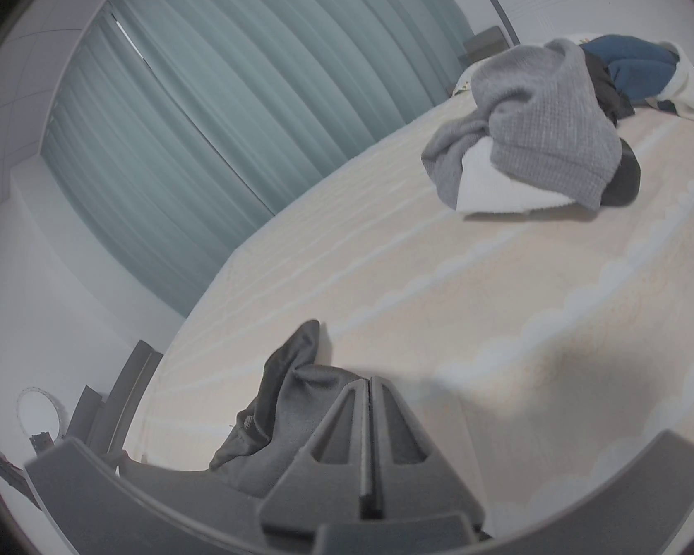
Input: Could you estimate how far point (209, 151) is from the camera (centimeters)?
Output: I'd say 113.0 centimeters.
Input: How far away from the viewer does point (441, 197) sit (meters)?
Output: Roughly 0.216 meters from the viewpoint.
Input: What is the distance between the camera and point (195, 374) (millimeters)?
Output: That's 357 millimeters.
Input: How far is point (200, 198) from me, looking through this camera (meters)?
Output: Point (200, 198) sits about 1.329 meters away.
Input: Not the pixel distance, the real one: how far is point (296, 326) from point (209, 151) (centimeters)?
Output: 149.6 centimeters or so.
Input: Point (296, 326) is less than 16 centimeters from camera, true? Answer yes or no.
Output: No
